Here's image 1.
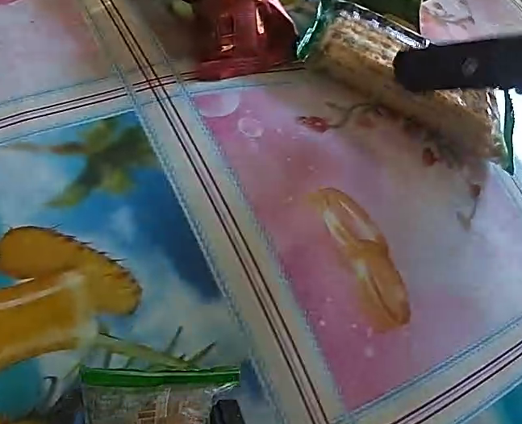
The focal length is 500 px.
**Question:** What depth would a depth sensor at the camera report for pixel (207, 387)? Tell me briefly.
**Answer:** Along the camera's viewing axis, pixel (207, 387) is 11.5 cm out.

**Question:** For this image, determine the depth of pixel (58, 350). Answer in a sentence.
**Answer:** Seen from the camera, pixel (58, 350) lies at a depth of 12.3 cm.

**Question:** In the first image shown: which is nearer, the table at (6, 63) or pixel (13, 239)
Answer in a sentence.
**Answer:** Out of the table at (6, 63) and pixel (13, 239), closest to the camera is pixel (13, 239).

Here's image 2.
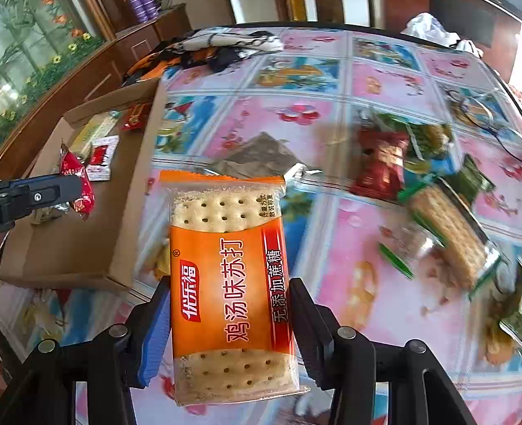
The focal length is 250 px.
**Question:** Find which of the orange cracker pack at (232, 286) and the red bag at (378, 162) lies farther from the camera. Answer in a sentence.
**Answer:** From the camera's viewpoint, the farther of the orange cracker pack at (232, 286) and the red bag at (378, 162) is the red bag.

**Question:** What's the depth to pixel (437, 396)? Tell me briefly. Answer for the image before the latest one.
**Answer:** Pixel (437, 396) lies at roughly 14.8 cm from the camera.

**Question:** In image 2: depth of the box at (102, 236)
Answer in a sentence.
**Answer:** The camera is separated from the box at (102, 236) by 22.2 cm.

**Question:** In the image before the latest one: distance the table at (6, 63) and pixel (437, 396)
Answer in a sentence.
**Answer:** The actual distance between the table at (6, 63) and pixel (437, 396) is close to 20.2 cm.

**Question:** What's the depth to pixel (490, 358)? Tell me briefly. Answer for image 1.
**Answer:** Pixel (490, 358) has a depth from the camera of 16.2 cm.

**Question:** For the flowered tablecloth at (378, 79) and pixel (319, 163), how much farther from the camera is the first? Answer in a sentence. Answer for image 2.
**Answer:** Along the optical axis, the flowered tablecloth at (378, 79) is offset behind pixel (319, 163) by 7.8 cm.

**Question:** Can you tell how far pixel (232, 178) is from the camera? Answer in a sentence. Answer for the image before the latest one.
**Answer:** Relative to the camera, pixel (232, 178) sits at a depth of 17.0 cm.

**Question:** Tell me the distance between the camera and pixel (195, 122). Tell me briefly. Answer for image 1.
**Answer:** The camera is separated from pixel (195, 122) by 18.0 cm.

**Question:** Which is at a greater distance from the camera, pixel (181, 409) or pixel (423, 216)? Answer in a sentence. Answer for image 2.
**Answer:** Of pixel (181, 409) and pixel (423, 216), the more distant from the viewpoint is pixel (423, 216).

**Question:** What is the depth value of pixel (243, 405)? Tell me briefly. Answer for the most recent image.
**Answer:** Pixel (243, 405) sits 13.6 cm from the camera.

